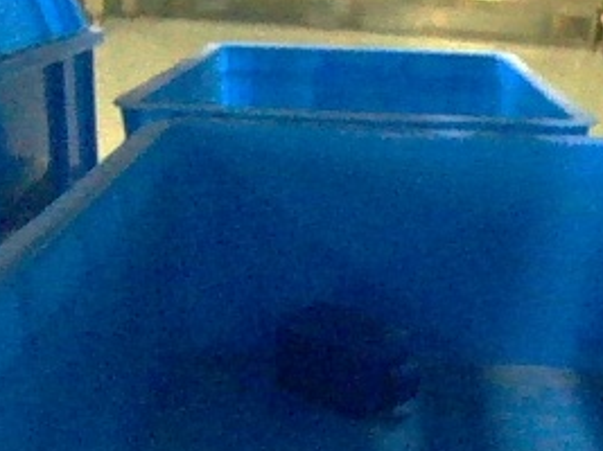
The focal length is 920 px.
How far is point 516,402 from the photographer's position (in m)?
0.542

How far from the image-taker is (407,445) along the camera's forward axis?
0.504m

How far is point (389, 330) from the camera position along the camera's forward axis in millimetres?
548

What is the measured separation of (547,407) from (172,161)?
0.268 m

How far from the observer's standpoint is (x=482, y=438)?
50.9cm

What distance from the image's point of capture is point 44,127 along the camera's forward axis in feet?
2.841

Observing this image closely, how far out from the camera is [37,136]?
851 mm

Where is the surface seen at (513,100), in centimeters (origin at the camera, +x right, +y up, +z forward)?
(20.4, 11.9, 88.7)

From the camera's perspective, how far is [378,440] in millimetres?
509

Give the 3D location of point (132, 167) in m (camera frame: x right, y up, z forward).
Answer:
(-0.084, 0.028, 0.474)

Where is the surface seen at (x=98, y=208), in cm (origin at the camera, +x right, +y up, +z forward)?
(-8.8, 0.6, 40.9)

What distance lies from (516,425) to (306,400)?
0.418 feet

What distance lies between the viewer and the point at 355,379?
529 mm

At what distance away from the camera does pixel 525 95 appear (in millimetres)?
827
